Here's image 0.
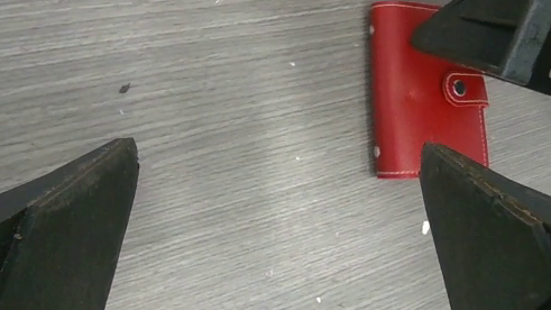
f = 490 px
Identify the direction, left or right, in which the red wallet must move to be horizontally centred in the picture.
left
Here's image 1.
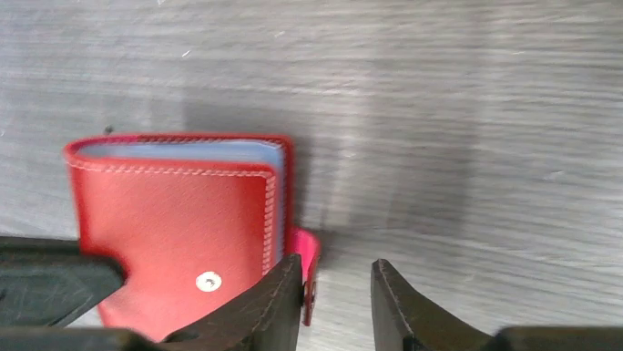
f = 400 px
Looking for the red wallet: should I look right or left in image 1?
left
